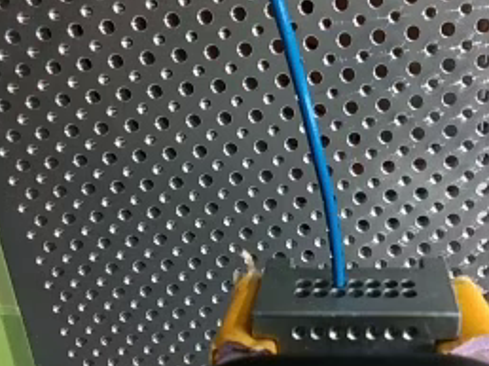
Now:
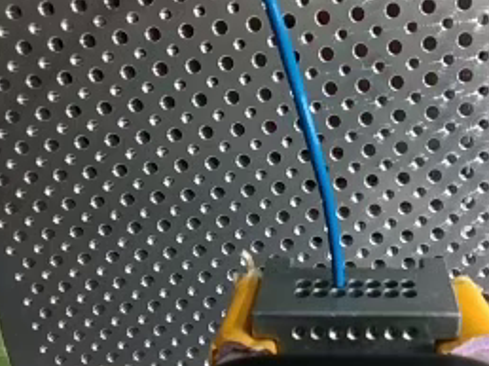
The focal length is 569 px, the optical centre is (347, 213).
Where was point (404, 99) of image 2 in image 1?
[421, 85]
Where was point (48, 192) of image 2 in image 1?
[68, 177]
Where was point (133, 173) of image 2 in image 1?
[152, 158]
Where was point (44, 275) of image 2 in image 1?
[64, 259]
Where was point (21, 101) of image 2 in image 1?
[42, 87]
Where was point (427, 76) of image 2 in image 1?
[445, 62]
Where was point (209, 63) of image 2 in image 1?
[228, 49]
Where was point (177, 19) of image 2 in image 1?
[196, 5]
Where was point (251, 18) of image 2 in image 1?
[269, 3]
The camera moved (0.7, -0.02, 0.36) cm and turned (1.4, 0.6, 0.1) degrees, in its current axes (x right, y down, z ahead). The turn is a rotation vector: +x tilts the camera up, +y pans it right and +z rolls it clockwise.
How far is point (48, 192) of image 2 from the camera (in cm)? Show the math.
Match in image 1: (68, 177)
Lens distortion: small
Corrected for the turn = (68, 177) rotated by (-1.4, -0.6, -0.1) degrees = (61, 191)
Disparity in x = 61 - 48 = 13 px
Pixels from centre = 61 - 347 = -286 px
Depth = (focal length * move right - pixels from centre * move ahead) / disparity = (569 * 0.7 - (-286) * 0.36) / 13 = (398.3 - (-102.96)) / 13 = 501.26 / 13 = 38.6 cm
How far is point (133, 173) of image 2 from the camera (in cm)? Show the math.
Match in image 1: (152, 158)
Lens distortion: small
Corrected for the turn = (152, 158) rotated by (-1.4, -0.6, -0.1) degrees = (146, 172)
Disparity in x = 146 - 133 = 13 px
Pixels from centre = 146 - 347 = -201 px
Depth = (focal length * move right - pixels from centre * move ahead) / disparity = (569 * 0.7 - (-201) * 0.36) / 13 = (398.3 - (-72.36)) / 13 = 470.66 / 13 = 36.2 cm
